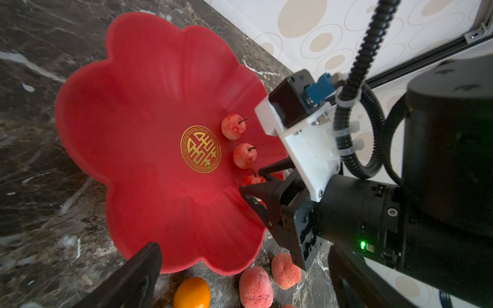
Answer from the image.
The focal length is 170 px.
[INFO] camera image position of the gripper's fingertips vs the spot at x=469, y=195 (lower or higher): Lower
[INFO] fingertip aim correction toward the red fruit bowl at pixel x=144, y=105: Left: 103 mm, then up: 49 mm
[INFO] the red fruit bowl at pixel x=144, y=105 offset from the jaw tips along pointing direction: 119 mm
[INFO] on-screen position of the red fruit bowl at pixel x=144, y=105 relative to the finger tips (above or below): Above
